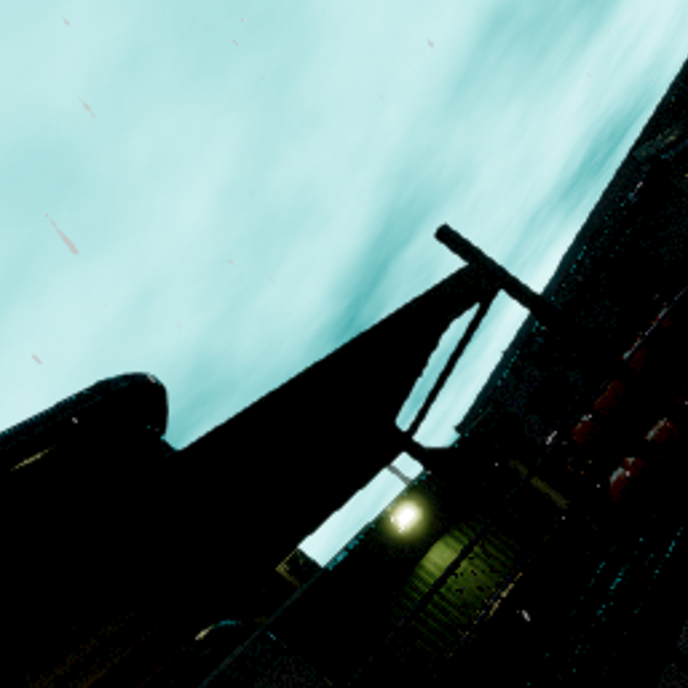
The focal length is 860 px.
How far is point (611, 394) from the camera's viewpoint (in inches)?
260

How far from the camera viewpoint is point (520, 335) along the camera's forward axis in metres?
55.2

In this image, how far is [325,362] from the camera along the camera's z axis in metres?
4.83

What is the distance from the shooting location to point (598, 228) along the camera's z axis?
50499 millimetres

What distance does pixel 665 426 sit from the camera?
6110 mm
